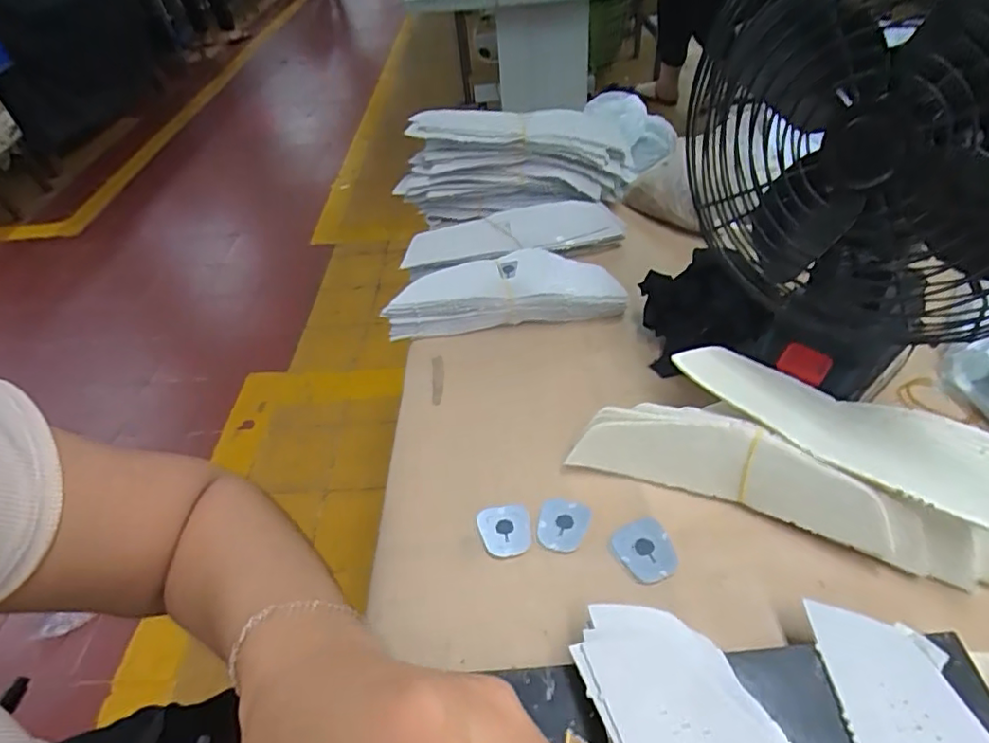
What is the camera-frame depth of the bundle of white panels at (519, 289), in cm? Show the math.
Opposite edges: (381, 314), (622, 286)
True size parallel to the image plane ≈ 21.7 cm
Apparent size = √((622 − 381)² + (314 − 286)²) = 243 px
Focal length ≈ 590 px
Distance from the camera = focal length × true size ÷ apparent size = 590 × 21.7 ÷ 243 = 52.7 cm
